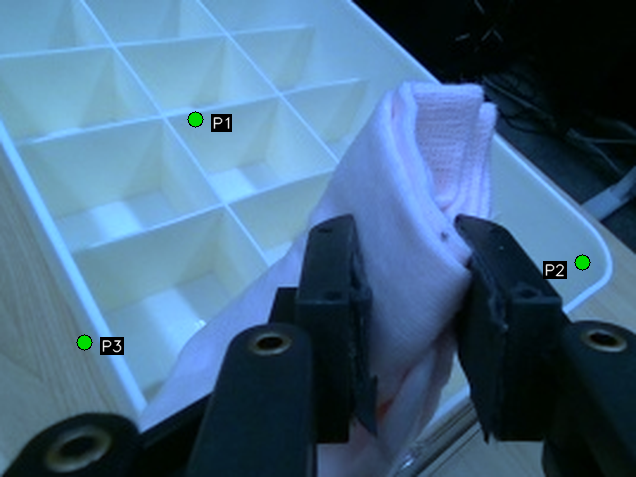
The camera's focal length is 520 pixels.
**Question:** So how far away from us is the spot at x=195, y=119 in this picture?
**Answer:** 24.7 cm

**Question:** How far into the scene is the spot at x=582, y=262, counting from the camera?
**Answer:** 22.2 cm

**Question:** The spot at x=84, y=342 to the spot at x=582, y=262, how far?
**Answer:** 21.4 cm

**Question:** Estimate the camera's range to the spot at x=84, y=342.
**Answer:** 21.6 cm

